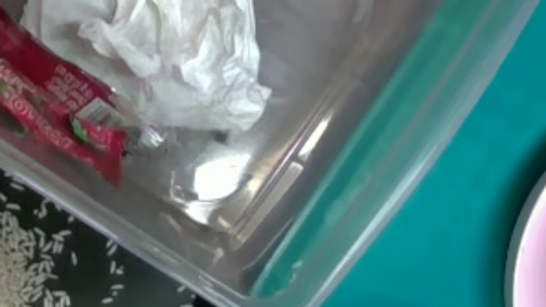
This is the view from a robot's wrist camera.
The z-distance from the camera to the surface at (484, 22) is 23cm.
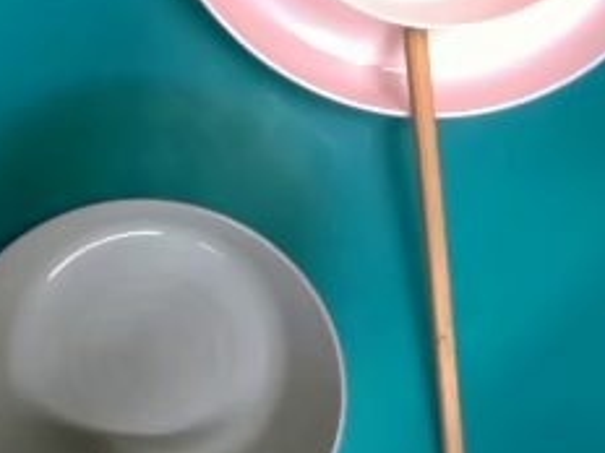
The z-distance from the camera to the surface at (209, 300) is 29cm.
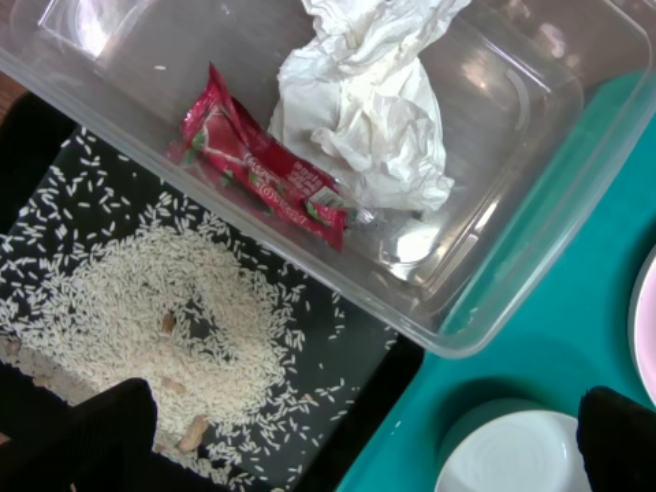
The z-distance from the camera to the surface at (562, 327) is 29cm.
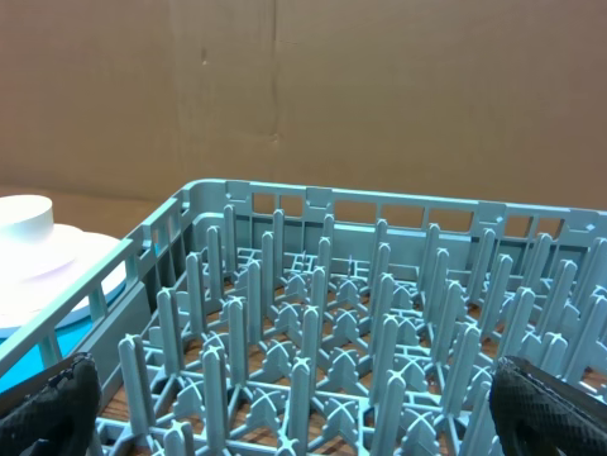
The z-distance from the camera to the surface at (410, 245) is 45cm.
